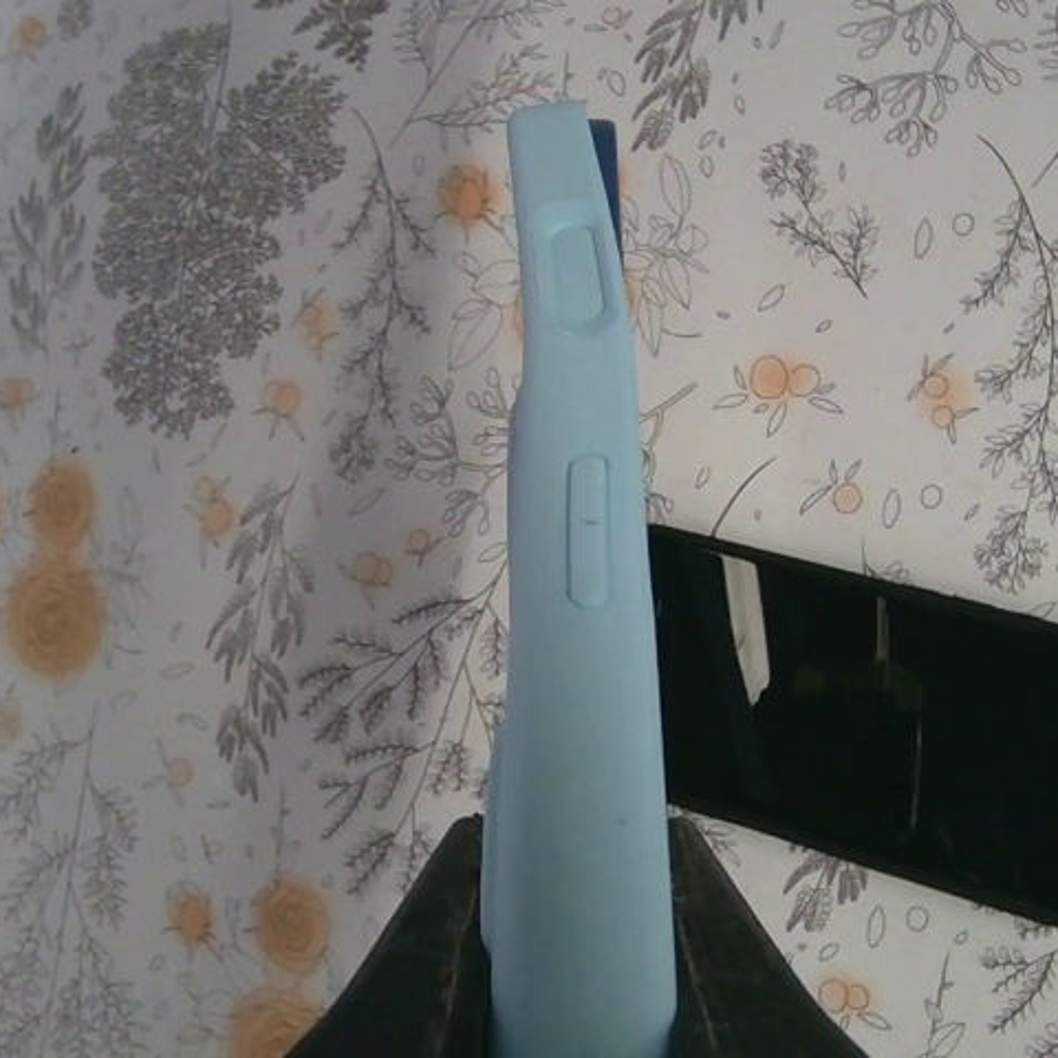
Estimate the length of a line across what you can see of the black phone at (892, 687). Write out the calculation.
True size ≈ 7.6 cm
Edge pixels: (849, 861), (917, 589)
Apparent size = √((917 − 849)² + (861 − 589)²) = 280 px
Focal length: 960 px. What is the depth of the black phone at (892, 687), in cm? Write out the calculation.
Distance from the camera = focal length × true size ÷ apparent size = 960 × 7.6 ÷ 280 = 26.1 cm
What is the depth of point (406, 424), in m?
0.314
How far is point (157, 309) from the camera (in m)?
0.346
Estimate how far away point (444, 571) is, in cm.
30.6
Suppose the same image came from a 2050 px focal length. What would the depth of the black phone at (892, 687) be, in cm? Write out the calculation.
Distance from the camera = focal length × true size ÷ apparent size = 2050 × 7.6 ÷ 280 = 55.6 cm
